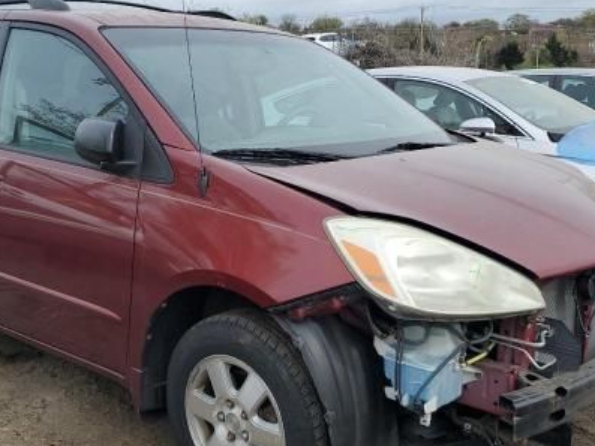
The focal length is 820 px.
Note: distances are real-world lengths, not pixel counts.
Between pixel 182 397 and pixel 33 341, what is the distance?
1.03 m

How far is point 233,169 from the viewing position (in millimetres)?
2925

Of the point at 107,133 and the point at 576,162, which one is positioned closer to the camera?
the point at 107,133

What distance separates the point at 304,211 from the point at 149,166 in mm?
725

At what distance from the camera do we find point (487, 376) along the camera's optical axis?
2589 mm

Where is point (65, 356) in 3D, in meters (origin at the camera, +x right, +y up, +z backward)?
(-1.03, -0.60, -3.56)

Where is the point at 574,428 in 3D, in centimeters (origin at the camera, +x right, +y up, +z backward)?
(125, -93, -378)

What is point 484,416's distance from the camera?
263 centimetres

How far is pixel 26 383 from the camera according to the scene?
163 inches

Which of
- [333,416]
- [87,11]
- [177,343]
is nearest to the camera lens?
[333,416]

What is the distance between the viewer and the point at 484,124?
5.51 meters

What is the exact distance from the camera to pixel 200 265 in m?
2.87

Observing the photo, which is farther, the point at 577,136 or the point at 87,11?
the point at 577,136

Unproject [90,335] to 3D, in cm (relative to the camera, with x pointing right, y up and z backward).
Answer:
(-87, -48, -337)

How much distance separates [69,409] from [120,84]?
5.36 ft

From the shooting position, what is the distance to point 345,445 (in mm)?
2634

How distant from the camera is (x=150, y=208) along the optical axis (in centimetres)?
305

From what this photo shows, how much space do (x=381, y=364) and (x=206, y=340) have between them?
0.63 m

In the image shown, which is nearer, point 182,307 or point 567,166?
point 182,307

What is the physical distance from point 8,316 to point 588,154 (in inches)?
172

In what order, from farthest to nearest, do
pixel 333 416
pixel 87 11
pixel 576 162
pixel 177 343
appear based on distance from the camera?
pixel 576 162, pixel 87 11, pixel 177 343, pixel 333 416

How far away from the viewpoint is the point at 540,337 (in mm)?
2766

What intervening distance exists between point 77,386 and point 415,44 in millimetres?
18949
